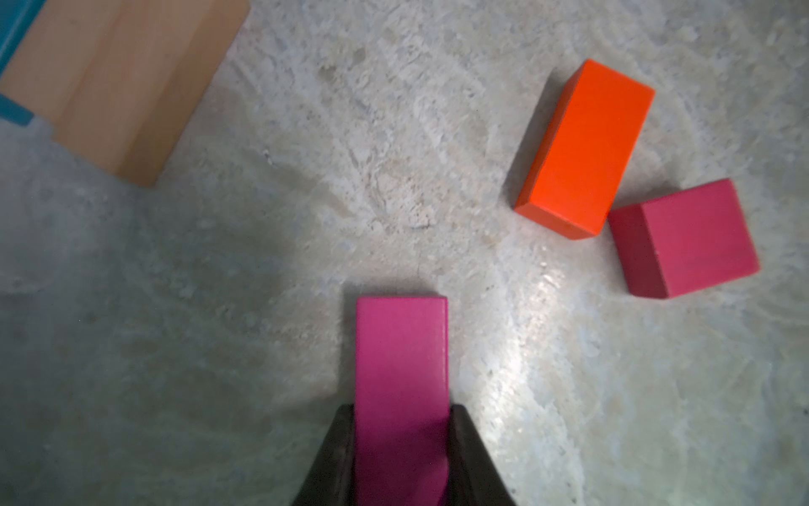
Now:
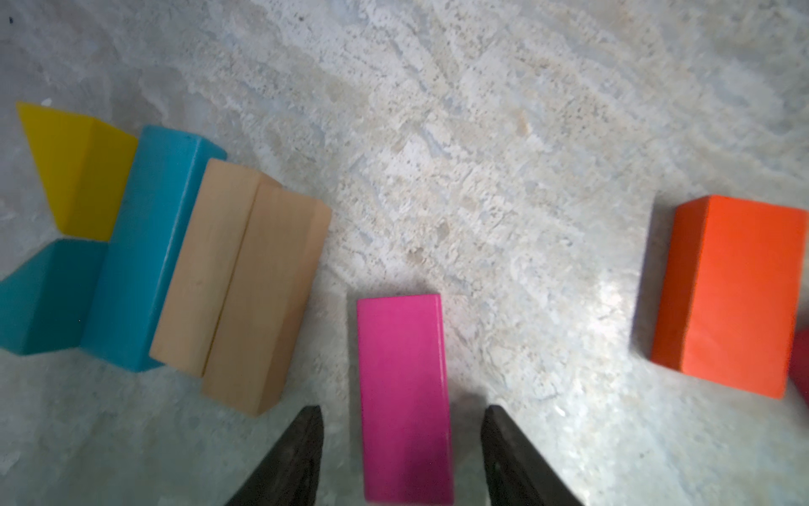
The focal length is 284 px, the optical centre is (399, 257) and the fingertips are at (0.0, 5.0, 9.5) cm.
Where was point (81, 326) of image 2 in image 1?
out of view
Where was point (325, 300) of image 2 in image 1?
[224, 97]
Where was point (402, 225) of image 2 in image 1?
[320, 40]
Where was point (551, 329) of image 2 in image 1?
[437, 167]
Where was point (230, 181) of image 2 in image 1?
out of view
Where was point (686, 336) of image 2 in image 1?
[539, 173]
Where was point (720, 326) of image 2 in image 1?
[568, 171]
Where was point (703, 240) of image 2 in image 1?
[570, 99]
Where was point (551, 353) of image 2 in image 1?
[432, 189]
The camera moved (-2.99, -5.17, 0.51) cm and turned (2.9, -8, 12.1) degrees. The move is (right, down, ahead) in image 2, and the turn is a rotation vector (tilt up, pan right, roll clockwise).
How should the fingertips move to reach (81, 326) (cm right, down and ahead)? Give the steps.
In image 1: out of view, so can't triangulate
Depth by eye ≈ 10.8 cm
Right of the camera ≈ -12.1 cm
Down from the camera ≈ 2.4 cm
From the fingertips = (right, down, depth) - fingertips = (-12.1, 2.4, 10.8) - (0.0, 5.0, 9.5) = (-12.1, -2.6, 1.3) cm
If I closed now, would that point be between the fingertips? no
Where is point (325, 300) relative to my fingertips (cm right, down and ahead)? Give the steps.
In image 1: (224, 97)
Lens distortion: small
With the camera's turn undone = (224, 97) rotated by (-2.9, 8, -12.1) degrees = (253, 159)
Shift in y = 159 - 300 = -141 px
Pixels from centre = 159 - 257 = -98 px
Depth = (focal length × move down - pixels from centre × move ahead) / shift = (284 × (-5.17) - (-98) × 0.51) / (-141) = (-1468.28 - (-49.98)) / (-141) = -1418.3 / (-141) = 10.1 cm
Right of the camera = (x - centre x) × depth / focal length = (325 - 399) × 10.1 / 284 = -2.6 cm
Down from the camera = (y - centre y) × depth / focal length = (300 - 257) × 10.1 / 284 = 1.5 cm
From the fingertips = (right, down, depth) - fingertips = (-2.6, 1.5, 10.1) - (0.0, 5.0, 9.5) = (-2.6, -3.5, 0.6) cm
If I closed now, would that point be between the fingertips? no
